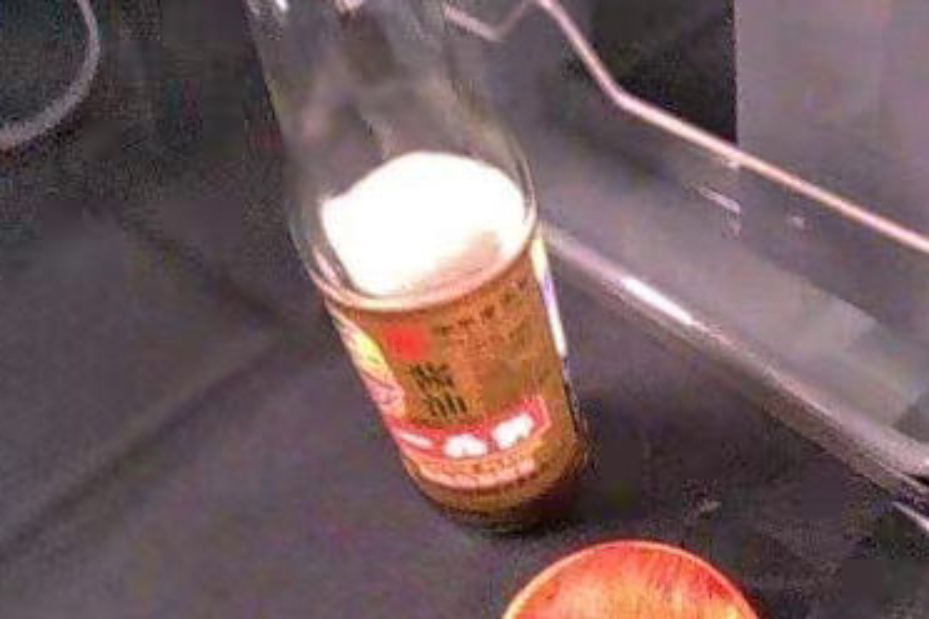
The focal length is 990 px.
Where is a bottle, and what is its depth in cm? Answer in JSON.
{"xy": [410, 200], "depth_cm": 17.7}
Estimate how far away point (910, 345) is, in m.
0.27
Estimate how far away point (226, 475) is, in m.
0.28
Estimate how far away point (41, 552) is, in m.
0.27
